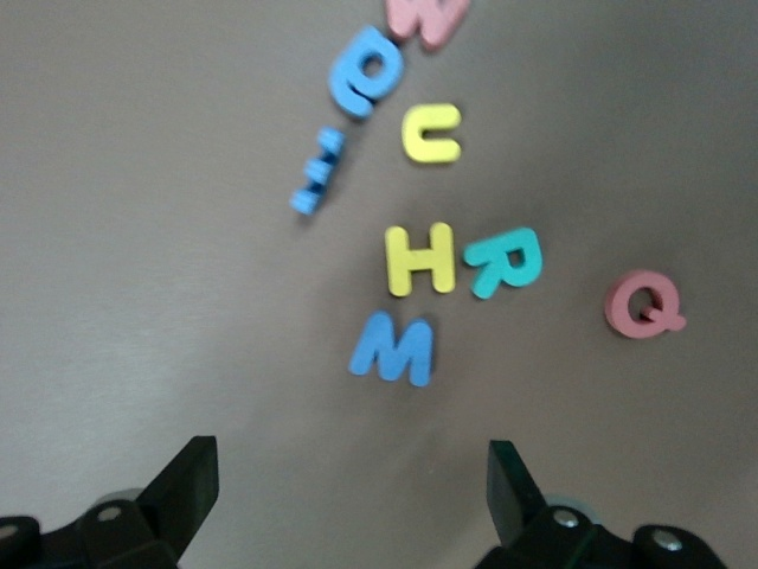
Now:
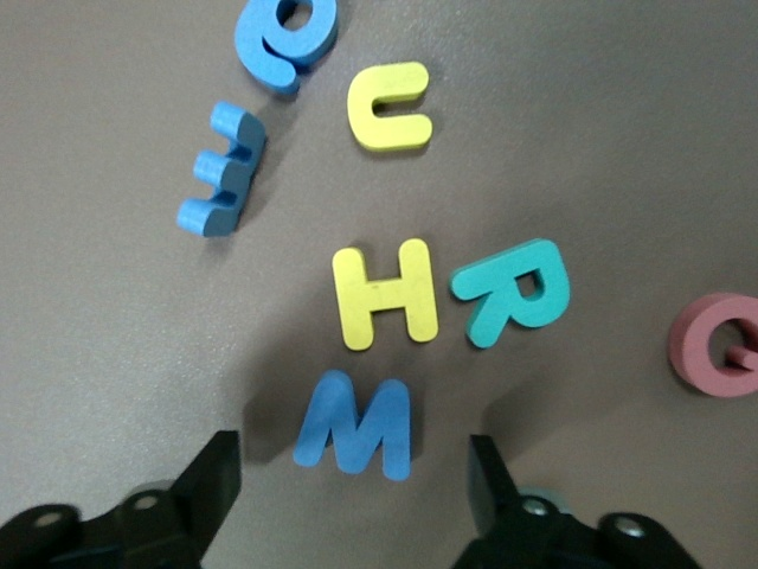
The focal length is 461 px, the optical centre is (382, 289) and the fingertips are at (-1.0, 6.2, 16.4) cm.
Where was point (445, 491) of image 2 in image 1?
[451, 395]
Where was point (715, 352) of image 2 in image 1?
[633, 309]
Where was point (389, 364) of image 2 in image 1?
[419, 305]
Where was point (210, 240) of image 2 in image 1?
[302, 215]
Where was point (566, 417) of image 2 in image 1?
[535, 350]
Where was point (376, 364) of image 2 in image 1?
[409, 306]
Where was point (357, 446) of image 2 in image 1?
[393, 362]
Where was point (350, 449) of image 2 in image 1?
[389, 364]
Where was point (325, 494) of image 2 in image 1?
[369, 395]
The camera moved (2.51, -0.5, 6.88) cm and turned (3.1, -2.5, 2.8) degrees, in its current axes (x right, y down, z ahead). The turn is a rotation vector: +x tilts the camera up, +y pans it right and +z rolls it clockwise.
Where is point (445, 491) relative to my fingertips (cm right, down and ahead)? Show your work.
Match in image 1: (451, 395)
Lens distortion: small
Corrected for the turn = (451, 395) rotated by (-3.1, 2.5, -2.8) degrees = (479, 418)
Disparity in y = 418 − 491 = -73 px
Pixels from centre = 418 − 289 = 129 px
Depth = (focal length × move down − pixels from centre × move ahead) ÷ disparity = (461 × (-0.5) − 129 × 6.88) ÷ (-73) = (-230.5 − 887.52) ÷ (-73) = -1118.02 ÷ (-73) = 15.3 cm
Right of the camera = (x − centre x) × depth ÷ focal length = (445 − 382) × 15.3 ÷ 461 = 2.1 cm
Down from the camera = (y − centre y) × depth ÷ focal length = (491 − 289) × 15.3 ÷ 461 = 6.7 cm
Offset = (right, down, depth) − fingertips = (2.1, 6.7, 15.3) − (-1.0, 6.2, 16.4) = (3.1, 0.5, -1.1) cm
Between the fingers? maybe
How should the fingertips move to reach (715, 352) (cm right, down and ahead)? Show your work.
Match in image 1: (633, 309)
Lens distortion: small
Corrected for the turn = (633, 309) rotated by (-3.1, 2.5, -2.8) degrees = (662, 322)
Disparity in x = 662 − 715 = -53 px
Pixels from centre = 662 − 382 = 280 px
Depth = (focal length × move right − pixels from centre × move ahead) ÷ disparity = (461 × 2.51 − 280 × 6.88) ÷ (-53) = (1157.11 − 1926.4) ÷ (-53) = -769.29 ÷ (-53) = 14.5 cm
Right of the camera = (x − centre x) × depth ÷ focal length = (715 − 382) × 14.5 ÷ 461 = 10.5 cm
Down from the camera = (y − centre y) × depth ÷ focal length = (352 − 289) × 14.5 ÷ 461 = 2.0 cm
Offset = (right, down, depth) − fingertips = (10.5, 2.0, 14.5) − (-1.0, 6.2, 16.4) = (11.5, -4.2, -1.9) cm
Between the fingers? no
